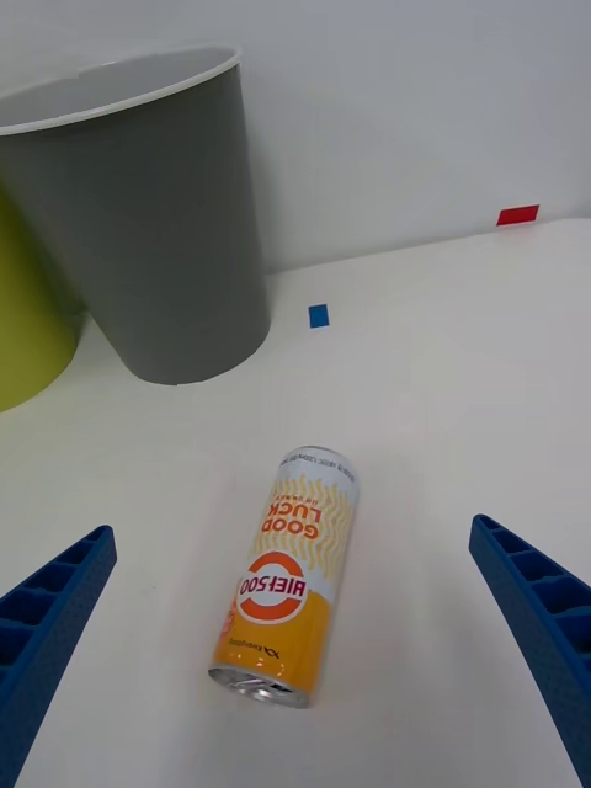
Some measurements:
A grasp on the can at (285, 576) requires a jaw opening of about five centimetres.
The physical length of the can at (285, 576) comes to roughly fourteen centimetres.
Seen from the camera, the can at (285, 576) lies at a depth of twenty-four centimetres.
